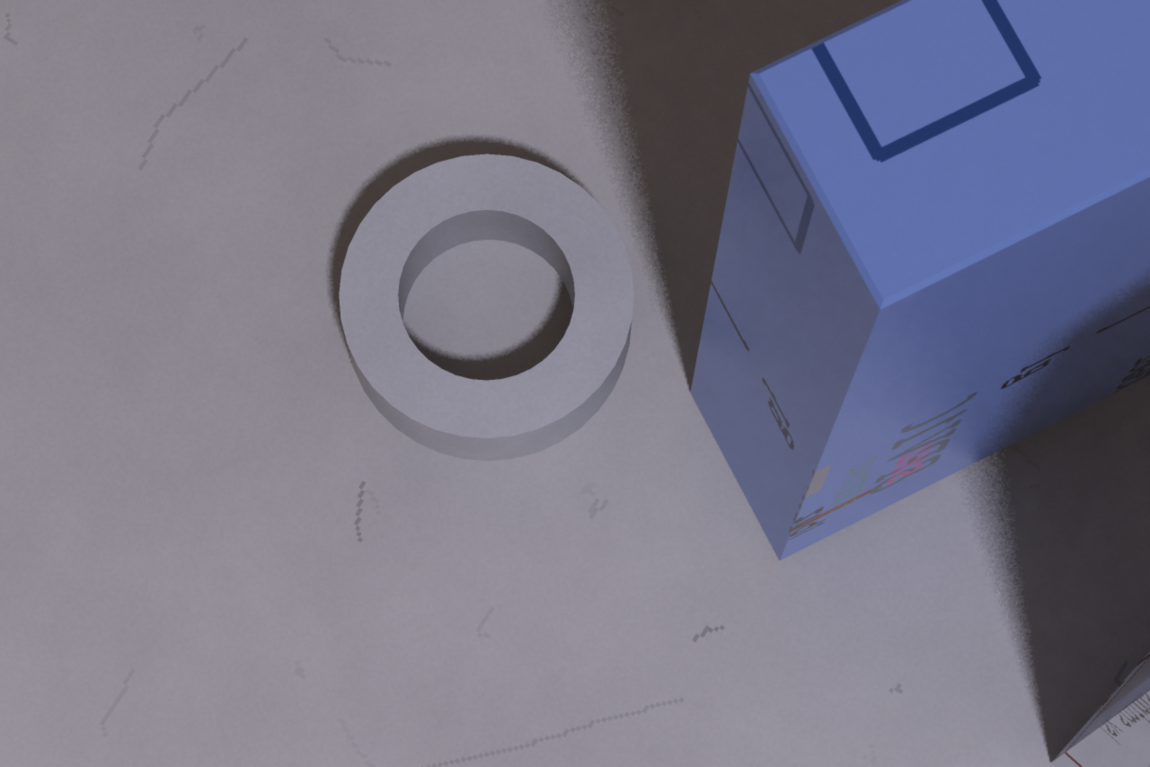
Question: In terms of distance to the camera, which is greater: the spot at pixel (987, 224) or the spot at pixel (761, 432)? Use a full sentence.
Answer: In this photo, of the spot at pixel (987, 224) and the spot at pixel (761, 432), the more distant one is the spot at pixel (761, 432).

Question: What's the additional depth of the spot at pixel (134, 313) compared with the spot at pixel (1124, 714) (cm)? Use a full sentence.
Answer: The extra depth of the spot at pixel (134, 313) over the spot at pixel (1124, 714) is 8.7 centimetres.

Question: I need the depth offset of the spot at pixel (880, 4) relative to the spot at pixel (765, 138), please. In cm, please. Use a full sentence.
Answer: The spot at pixel (880, 4) is more remote from the camera than the spot at pixel (765, 138) by 18.0 centimetres.

